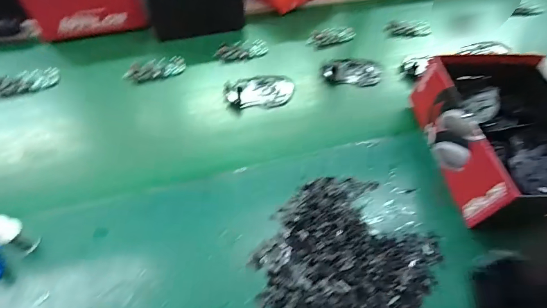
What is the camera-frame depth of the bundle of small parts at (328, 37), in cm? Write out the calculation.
Edges: (307, 41), (355, 33)
True size across the view: about 10.2 cm
Size in the image = sqrt((355 - 307)^2 + (41 - 33)^2) = 49 px
Focal length: about 310 px
Distance from the camera = focal length * true size / size in the image = 310 * 10.2 / 49 = 64.5 cm
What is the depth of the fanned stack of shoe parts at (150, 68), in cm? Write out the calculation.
Edges: (122, 76), (185, 63)
True size across the view: about 11.4 cm
Size in the image = sqrt((185 - 122)^2 + (76 - 63)^2) = 64 px
Distance from the camera = focal length * true size / size in the image = 310 * 11.4 / 64 = 55.2 cm
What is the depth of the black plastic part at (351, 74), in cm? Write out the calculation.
Edges: (320, 69), (381, 74)
True size across the view: about 11.5 cm
Size in the image = sqrt((381 - 320)^2 + (74 - 69)^2) = 61 px
Distance from the camera = focal length * true size / size in the image = 310 * 11.5 / 61 = 58.4 cm
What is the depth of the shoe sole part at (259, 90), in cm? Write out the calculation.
Edges: (223, 93), (294, 91)
True size across the view: about 12.3 cm
Size in the image = sqrt((294 - 223)^2 + (93 - 91)^2) = 71 px
Distance from the camera = focal length * true size / size in the image = 310 * 12.3 / 71 = 53.7 cm
